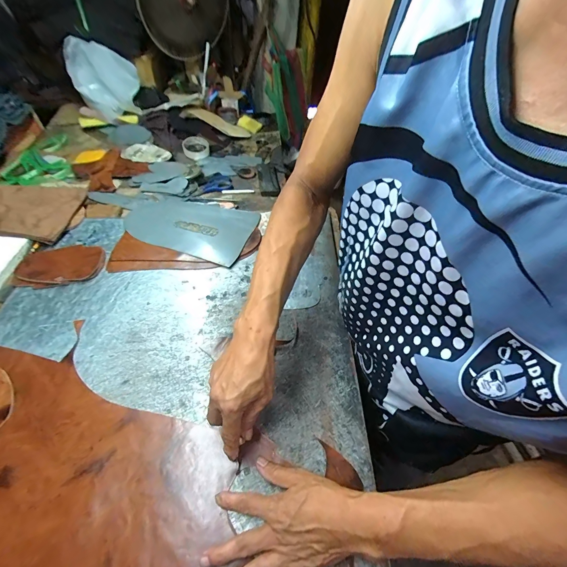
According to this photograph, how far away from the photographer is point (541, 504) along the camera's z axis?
224 mm

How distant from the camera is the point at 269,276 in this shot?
360mm

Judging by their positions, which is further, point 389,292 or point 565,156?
point 389,292

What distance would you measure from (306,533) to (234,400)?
5.85 inches

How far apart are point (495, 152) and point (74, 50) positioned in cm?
120.6

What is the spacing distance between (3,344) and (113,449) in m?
0.28

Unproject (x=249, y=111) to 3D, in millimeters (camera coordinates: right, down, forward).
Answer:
(-137, -702, 1137)

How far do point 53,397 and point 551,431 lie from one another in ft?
1.86

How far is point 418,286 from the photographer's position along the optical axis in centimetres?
25.8

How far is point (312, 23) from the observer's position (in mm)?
1059

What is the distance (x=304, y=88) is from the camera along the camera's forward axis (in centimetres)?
116.2

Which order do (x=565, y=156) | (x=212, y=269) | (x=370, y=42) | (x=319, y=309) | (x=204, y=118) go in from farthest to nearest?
(x=204, y=118) → (x=212, y=269) → (x=319, y=309) → (x=370, y=42) → (x=565, y=156)

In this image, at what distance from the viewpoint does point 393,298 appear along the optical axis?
0.29 meters

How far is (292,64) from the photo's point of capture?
1062 mm

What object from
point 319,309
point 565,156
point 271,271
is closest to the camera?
point 565,156

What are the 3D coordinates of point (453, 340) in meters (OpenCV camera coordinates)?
(0.148, 0.050, 0.243)

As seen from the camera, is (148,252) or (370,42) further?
(148,252)

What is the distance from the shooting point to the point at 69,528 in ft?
1.05

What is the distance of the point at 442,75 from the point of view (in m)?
0.18

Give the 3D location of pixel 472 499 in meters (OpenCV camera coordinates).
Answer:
(0.167, 0.191, 0.247)

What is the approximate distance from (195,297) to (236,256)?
11.8 cm

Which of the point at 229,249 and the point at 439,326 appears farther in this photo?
the point at 229,249

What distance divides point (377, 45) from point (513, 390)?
28.4 cm
